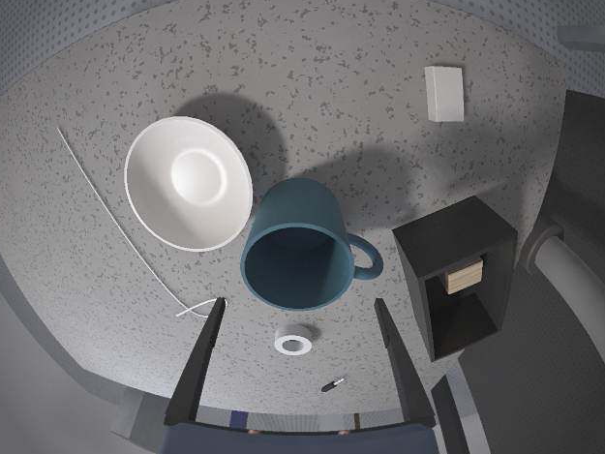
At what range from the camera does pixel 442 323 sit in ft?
0.976

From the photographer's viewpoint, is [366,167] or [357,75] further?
[366,167]

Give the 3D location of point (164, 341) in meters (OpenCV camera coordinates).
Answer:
(-0.250, 0.206, 0.380)

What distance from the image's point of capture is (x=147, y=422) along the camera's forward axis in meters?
1.409

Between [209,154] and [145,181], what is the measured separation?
7.3cm

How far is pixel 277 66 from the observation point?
0.595 ft

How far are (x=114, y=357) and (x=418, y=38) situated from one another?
2.632 feet

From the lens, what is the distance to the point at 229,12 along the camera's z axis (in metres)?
0.154

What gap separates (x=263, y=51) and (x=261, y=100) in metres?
0.043

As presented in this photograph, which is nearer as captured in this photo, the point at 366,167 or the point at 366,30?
the point at 366,30

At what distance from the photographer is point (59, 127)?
19.0 centimetres

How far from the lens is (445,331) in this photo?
286 mm

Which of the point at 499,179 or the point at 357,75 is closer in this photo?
the point at 357,75

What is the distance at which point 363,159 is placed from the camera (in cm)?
22.2

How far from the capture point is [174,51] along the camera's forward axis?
16.9cm

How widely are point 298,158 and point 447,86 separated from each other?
14.9 centimetres

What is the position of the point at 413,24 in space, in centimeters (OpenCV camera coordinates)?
(9.6, -17.5, 15.6)
